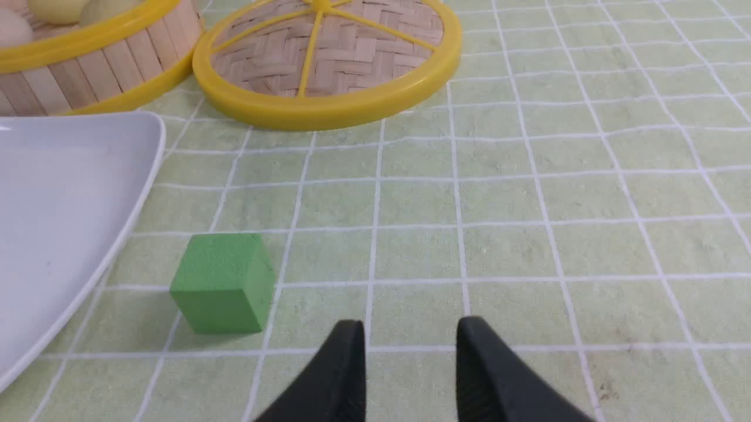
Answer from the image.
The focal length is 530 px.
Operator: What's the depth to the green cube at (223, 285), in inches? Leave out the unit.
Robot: 9.5
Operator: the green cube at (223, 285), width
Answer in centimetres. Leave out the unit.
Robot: 5.2
